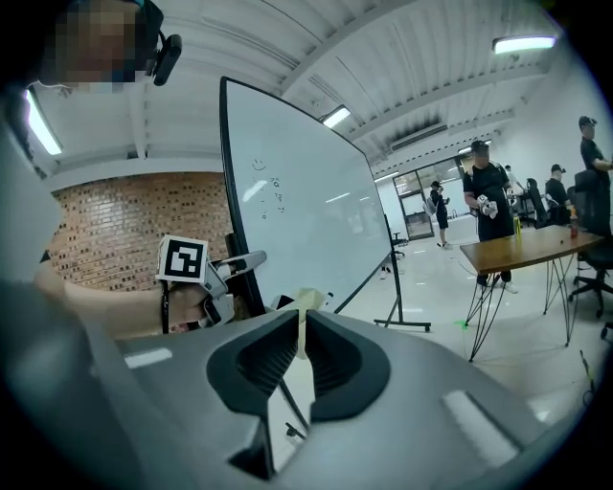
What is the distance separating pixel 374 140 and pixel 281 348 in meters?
3.488

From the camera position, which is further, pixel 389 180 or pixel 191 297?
pixel 389 180

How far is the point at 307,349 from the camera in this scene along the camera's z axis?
94mm

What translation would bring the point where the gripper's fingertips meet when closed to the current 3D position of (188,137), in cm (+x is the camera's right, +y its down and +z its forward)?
(-147.8, -135.9, 118.1)

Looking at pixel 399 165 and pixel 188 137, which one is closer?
pixel 188 137

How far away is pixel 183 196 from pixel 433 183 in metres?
4.414

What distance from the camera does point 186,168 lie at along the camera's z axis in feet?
4.834

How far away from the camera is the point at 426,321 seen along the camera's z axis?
1.130m

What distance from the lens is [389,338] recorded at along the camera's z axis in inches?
2.42

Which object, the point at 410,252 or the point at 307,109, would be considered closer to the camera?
the point at 307,109

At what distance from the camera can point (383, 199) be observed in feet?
14.539

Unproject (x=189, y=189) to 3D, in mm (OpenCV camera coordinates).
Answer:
(-1483, -645, 1492)

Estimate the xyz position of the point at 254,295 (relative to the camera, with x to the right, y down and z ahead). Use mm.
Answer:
(-103, 109, 270)

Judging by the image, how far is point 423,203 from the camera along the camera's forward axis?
2.704 metres

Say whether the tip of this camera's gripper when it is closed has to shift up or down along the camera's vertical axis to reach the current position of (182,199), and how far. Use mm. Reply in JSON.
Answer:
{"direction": "up", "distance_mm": 561}

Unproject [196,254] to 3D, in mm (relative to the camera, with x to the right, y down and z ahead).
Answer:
(-166, 20, 190)

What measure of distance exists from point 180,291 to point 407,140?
363.9 centimetres

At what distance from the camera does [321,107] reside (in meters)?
1.527

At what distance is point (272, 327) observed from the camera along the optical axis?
78 mm

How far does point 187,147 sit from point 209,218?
1.074 m

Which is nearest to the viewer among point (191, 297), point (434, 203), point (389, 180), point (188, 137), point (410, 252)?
point (191, 297)

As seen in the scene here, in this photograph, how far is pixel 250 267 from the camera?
0.260 meters

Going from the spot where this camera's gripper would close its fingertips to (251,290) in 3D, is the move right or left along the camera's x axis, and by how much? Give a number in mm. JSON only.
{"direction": "left", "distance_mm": 101}

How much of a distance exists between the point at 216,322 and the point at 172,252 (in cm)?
13.8

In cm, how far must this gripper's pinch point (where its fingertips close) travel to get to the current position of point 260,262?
19.2

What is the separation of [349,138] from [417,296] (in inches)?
107.98

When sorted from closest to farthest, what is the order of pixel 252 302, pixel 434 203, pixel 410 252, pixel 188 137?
pixel 252 302 < pixel 188 137 < pixel 434 203 < pixel 410 252
